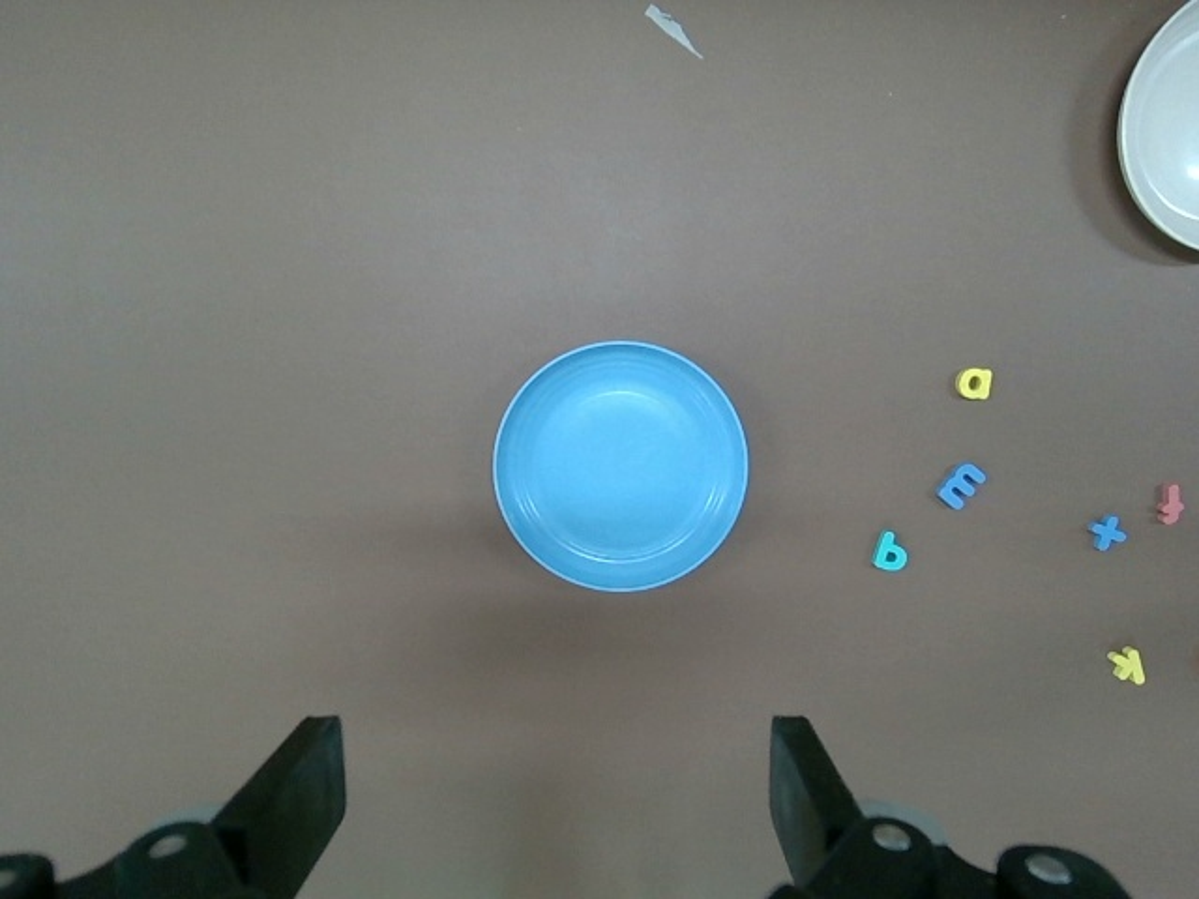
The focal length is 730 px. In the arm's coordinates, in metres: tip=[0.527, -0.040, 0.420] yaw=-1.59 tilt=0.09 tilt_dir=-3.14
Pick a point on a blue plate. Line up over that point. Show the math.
Blue plate: pixel (622, 457)
Where the gripper would land: (591, 443)
Offset right in the image: about 0.025 m
Offset up in the image: about -0.013 m
Image right, in the arm's axes = (cos(yaw), sin(yaw)) = (cos(-1.59), sin(-1.59)) = (-0.019, -1.000)
Image up, in the arm's axes = (-sin(yaw), cos(yaw)) = (1.000, -0.019)
Move = offset right * image right + offset up * image up = 0.025 * (-0.019, -1.000) + (-0.013) * (1.000, -0.019) = (-0.013, -0.025) m
New position = tip + move = (0.527, -0.040) + (-0.013, -0.025) = (0.514, -0.065) m
Length of the move = sqrt((-0.013)^2 + (-0.025)^2) = 0.028 m
Lined up before moving (within 0.02 m)? 0.028 >= 0.02, so no
